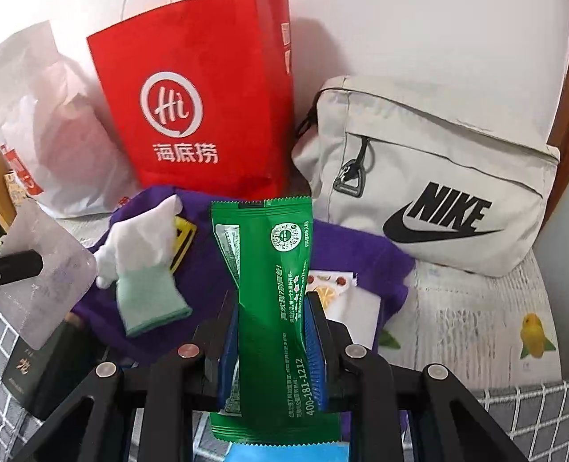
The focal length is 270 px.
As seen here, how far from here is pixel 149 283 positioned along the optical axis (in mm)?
248

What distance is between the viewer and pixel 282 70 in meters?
0.273

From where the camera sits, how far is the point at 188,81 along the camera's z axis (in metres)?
0.243

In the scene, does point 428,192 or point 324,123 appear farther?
point 324,123

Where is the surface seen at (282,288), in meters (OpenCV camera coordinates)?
(-0.001, 0.026, 0.121)

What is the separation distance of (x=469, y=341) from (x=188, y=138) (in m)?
0.393

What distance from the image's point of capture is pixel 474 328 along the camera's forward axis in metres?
0.234

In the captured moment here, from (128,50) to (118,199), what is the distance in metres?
0.239

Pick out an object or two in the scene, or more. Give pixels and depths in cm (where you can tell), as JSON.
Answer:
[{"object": "dark booklet", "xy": [44, 367]}, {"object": "grey Nike bag", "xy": [435, 176], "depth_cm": 24.1}, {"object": "green snack packet", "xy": [266, 283], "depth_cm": 12.3}]

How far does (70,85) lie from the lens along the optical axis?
26.8cm

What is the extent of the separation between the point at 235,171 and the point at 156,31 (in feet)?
0.630

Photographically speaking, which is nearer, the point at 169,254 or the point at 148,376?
the point at 148,376

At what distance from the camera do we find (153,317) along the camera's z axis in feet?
0.771

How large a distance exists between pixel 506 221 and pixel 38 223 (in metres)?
0.438

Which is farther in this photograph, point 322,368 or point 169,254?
point 169,254

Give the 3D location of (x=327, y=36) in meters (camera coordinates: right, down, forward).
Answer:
(0.061, -0.260, 0.295)

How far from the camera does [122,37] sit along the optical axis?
208mm

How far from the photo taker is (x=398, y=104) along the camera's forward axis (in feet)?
0.781
